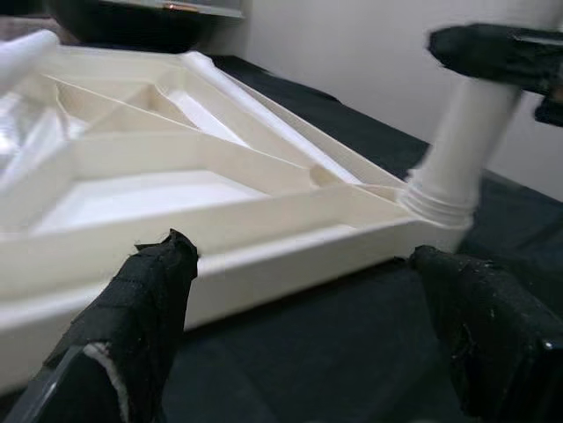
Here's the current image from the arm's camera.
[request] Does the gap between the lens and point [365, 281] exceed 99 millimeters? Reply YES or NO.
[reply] YES
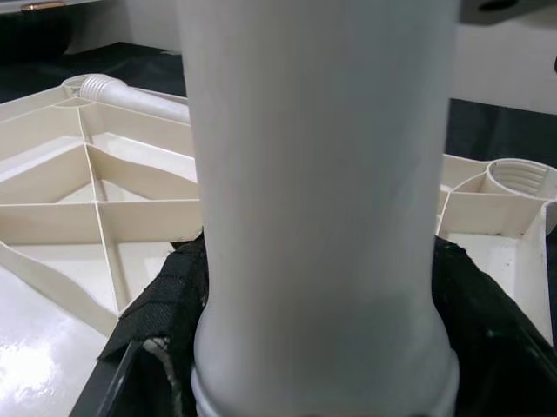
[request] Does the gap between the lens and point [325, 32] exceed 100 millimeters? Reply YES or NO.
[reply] NO
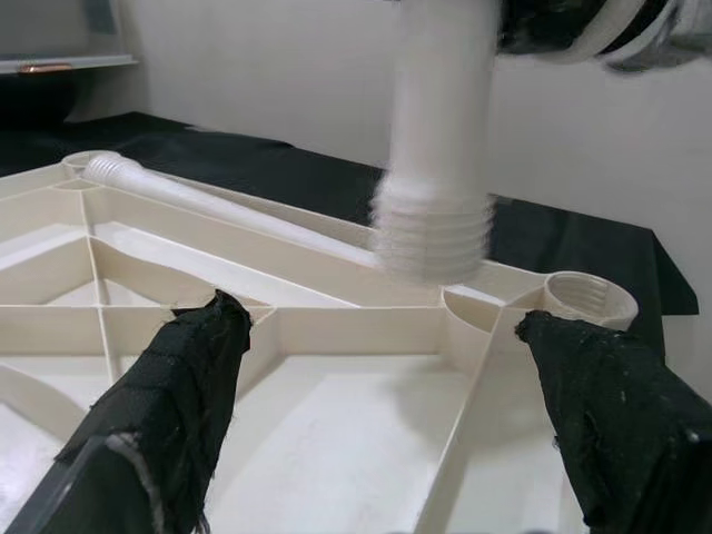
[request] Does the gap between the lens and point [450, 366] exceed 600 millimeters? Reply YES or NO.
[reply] NO
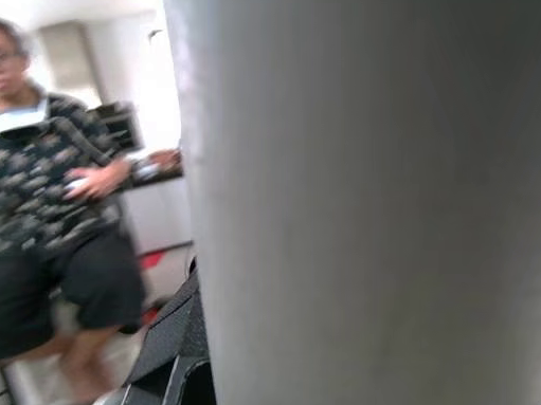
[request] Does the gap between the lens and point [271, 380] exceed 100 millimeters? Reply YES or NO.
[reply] NO
